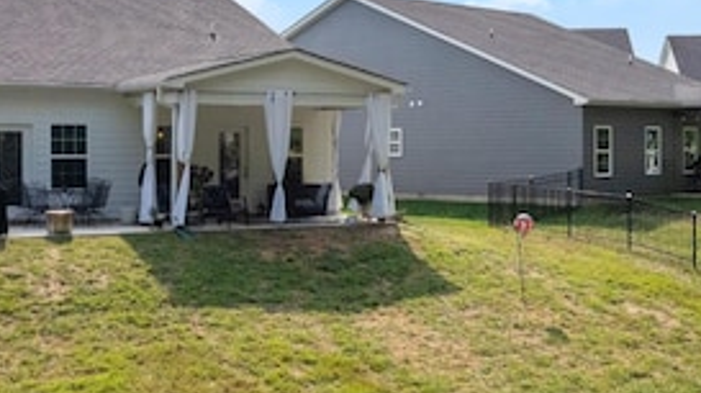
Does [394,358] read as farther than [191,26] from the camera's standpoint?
No

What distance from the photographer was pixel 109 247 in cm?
1516

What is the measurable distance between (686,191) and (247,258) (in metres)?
16.5

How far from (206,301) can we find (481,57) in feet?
50.5

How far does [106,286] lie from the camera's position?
1330 cm

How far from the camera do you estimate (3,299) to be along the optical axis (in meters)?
12.5

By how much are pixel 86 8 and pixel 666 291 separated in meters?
13.4

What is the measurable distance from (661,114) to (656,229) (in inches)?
300

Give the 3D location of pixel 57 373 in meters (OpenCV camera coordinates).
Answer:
(-3.08, 1.86, 10.47)

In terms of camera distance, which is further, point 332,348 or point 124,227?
point 124,227

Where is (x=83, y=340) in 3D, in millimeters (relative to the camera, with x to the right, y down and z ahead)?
(-3077, 1656, 11473)

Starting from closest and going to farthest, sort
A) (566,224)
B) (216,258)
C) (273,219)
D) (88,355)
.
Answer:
(88,355)
(216,258)
(273,219)
(566,224)

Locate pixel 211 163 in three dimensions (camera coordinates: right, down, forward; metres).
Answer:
(-2.94, -0.71, 21.01)

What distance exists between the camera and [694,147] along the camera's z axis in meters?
28.4

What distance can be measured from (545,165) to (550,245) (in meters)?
7.32

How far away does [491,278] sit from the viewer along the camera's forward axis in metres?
15.1

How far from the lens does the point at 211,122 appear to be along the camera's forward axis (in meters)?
20.9

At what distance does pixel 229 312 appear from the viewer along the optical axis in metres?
12.8

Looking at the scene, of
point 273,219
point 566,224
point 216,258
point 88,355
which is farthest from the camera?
point 566,224

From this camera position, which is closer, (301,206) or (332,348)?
(332,348)

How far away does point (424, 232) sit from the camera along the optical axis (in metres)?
17.8

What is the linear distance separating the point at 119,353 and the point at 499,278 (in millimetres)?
6324

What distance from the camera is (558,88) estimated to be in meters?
24.9
